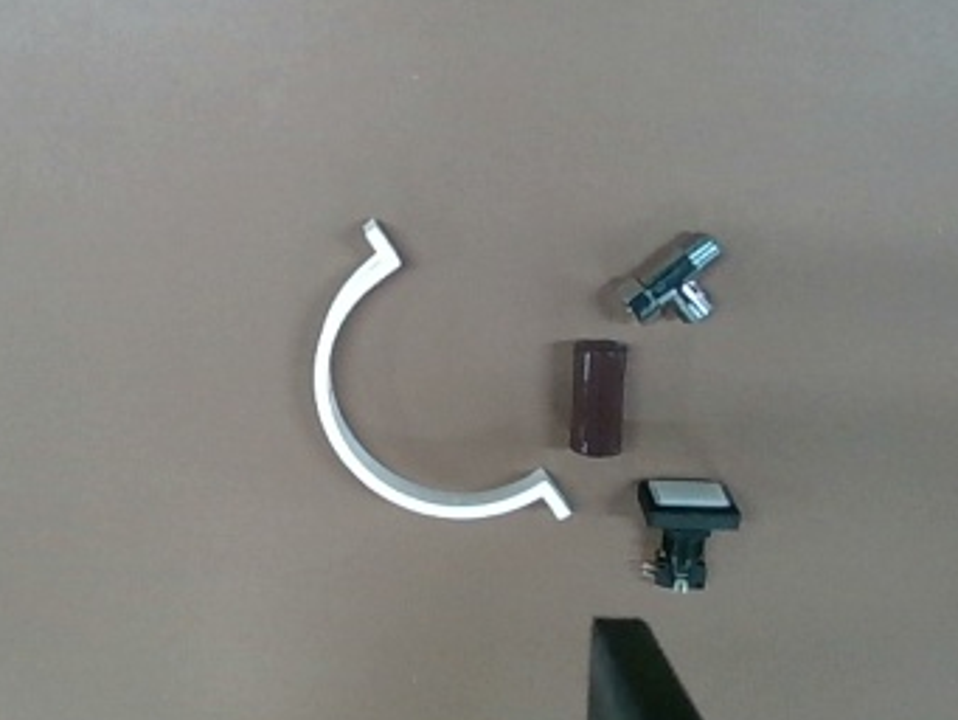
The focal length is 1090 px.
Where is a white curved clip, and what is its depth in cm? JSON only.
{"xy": [361, 462], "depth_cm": 61.7}
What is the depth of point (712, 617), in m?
0.64
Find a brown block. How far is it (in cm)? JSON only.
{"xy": [594, 389], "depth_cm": 60.1}
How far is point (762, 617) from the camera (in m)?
0.64
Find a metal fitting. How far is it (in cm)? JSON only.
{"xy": [670, 274], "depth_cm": 59.1}
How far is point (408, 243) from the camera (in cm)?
61.6
